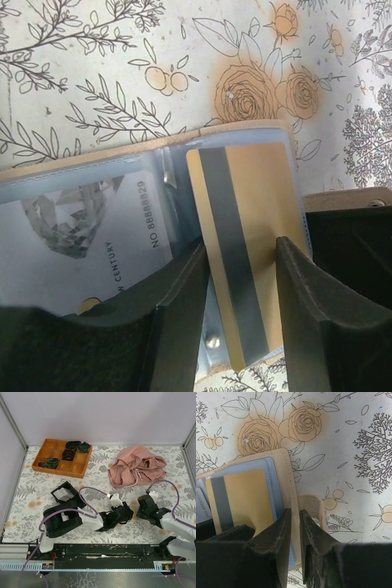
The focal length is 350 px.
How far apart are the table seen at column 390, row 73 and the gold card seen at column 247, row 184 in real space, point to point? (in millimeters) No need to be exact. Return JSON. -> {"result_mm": 177}
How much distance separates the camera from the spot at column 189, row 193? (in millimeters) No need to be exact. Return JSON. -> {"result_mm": 141}
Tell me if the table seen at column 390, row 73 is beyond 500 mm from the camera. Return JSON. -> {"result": false}
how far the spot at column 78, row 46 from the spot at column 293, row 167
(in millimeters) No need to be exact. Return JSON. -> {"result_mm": 98}
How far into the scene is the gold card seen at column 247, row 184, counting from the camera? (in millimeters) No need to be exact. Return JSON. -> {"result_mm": 143}
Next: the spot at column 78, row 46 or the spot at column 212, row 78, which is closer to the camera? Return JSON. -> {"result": "spot at column 78, row 46"}
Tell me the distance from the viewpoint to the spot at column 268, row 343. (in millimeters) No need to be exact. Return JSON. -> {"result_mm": 142}
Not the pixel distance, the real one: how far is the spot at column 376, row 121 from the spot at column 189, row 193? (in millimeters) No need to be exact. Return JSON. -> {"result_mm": 162}
